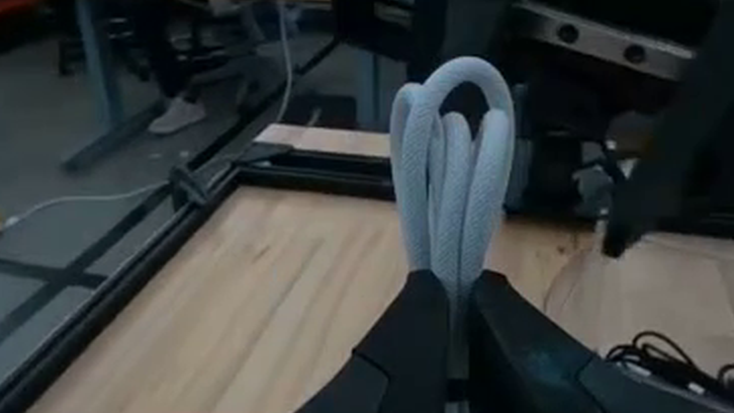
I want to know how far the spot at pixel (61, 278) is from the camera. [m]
~2.10 meters

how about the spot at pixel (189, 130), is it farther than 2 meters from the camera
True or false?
True

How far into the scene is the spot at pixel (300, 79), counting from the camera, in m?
~3.51 meters

